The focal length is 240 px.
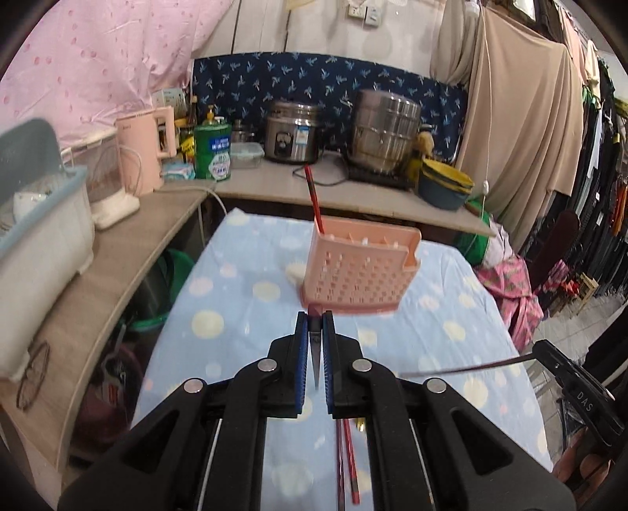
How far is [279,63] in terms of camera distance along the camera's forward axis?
0.876 m

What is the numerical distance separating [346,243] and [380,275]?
0.089 meters

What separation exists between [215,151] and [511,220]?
153.4cm

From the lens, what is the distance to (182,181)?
643 mm

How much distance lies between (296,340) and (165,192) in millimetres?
677

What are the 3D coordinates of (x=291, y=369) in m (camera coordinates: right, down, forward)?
(-0.008, 0.041, 0.080)

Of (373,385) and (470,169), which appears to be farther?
(470,169)

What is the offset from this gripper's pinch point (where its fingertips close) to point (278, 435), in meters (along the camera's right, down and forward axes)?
(-0.043, 0.184, 0.101)

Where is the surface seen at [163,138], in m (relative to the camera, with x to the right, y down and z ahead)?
(-0.439, -0.338, 0.543)

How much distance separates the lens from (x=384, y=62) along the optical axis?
0.945m

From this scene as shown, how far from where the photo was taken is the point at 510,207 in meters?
1.063

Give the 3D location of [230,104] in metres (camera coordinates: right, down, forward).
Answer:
(-0.436, -0.775, 1.016)

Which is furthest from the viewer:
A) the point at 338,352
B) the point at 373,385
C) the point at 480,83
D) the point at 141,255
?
the point at 480,83

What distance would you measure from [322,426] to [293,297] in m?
0.222

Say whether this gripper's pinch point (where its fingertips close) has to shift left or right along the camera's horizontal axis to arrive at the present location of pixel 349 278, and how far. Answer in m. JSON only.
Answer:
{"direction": "right", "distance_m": 0.052}

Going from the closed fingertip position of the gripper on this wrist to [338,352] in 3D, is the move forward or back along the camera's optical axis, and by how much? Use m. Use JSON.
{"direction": "back", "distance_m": 0.041}

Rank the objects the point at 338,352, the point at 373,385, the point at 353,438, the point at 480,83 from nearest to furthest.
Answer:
the point at 373,385
the point at 338,352
the point at 353,438
the point at 480,83

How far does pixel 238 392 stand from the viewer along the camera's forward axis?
0.207 feet

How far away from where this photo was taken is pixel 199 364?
0.935 ft

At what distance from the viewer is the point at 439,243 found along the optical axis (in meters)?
0.942

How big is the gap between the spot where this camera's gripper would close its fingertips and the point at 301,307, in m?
0.275

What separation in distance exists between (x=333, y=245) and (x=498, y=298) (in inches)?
37.55

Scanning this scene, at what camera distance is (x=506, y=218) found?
3.619ft

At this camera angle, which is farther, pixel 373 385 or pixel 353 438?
pixel 353 438

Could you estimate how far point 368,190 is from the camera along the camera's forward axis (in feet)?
2.748

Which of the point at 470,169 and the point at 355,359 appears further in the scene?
the point at 470,169

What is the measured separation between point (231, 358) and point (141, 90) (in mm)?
1002
